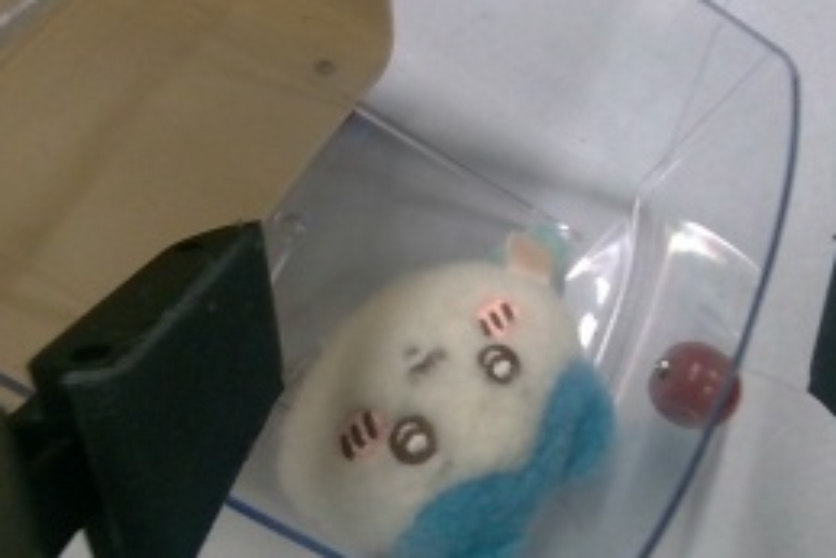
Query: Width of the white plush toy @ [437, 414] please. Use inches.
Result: 2.5 inches or so.
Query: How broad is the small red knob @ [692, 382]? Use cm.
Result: Just about 1.7 centimeters.
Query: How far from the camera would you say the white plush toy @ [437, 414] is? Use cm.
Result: I'd say 12.4 centimeters.
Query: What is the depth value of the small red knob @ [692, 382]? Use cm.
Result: Somewhere near 13.5 centimeters.
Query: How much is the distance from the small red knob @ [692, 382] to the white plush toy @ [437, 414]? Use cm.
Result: Just about 4.9 centimeters.
